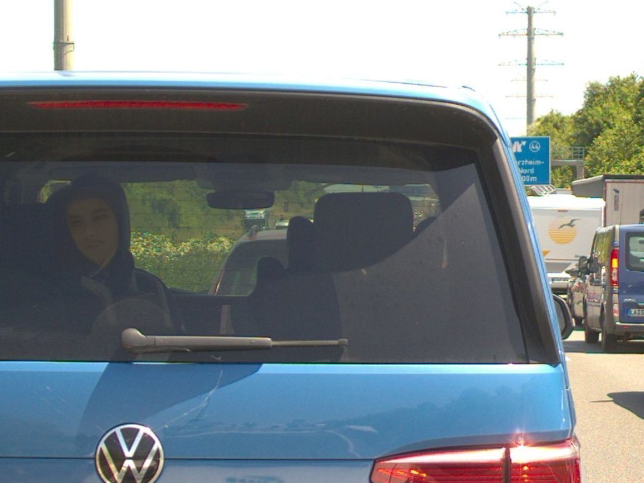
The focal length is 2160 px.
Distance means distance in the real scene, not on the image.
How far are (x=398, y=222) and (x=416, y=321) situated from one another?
0.20 meters

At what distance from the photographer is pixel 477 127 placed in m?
4.17

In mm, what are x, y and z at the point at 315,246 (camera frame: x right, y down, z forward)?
(-14, 11, 4193)

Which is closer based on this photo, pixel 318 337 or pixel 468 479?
pixel 468 479

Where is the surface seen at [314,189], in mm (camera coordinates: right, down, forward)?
(-14, -101, 4212)

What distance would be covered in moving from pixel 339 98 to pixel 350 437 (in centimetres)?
74

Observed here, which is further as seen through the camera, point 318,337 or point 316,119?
point 318,337

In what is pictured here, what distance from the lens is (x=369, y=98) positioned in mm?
4395

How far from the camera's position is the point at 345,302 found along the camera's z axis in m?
4.25

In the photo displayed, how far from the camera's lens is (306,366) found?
4.15 m

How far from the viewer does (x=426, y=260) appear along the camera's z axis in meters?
4.20

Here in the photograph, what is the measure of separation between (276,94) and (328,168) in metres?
0.32

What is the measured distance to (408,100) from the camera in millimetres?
4498

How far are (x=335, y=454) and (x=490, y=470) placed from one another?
0.30 m

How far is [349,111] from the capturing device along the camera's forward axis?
4119 millimetres

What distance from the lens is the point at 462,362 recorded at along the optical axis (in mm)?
4242

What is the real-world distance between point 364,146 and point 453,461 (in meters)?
0.63

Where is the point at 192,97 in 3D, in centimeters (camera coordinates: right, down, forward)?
(-29, -32, 482)

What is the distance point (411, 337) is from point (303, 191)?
37cm

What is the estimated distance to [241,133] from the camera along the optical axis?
417 cm
